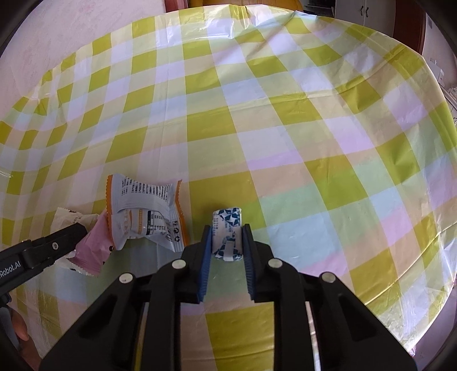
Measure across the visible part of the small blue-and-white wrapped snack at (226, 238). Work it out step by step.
Actual size ≈ 3.7 cm
Edge pixels: (226, 208), (227, 261)
Size in the image = √((227 - 226)² + (261 - 208)²) = 53 px
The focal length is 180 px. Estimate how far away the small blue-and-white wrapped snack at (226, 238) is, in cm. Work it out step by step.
Depth = focal length · actual size / size in the image = 180 · 3.7 / 53 = 12.6 cm
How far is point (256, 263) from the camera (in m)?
0.08
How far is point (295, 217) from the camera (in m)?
0.14
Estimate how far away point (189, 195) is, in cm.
15.2
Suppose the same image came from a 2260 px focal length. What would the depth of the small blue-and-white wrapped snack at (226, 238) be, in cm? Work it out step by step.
Depth = focal length · actual size / size in the image = 2260 · 3.7 / 53 = 157.8 cm
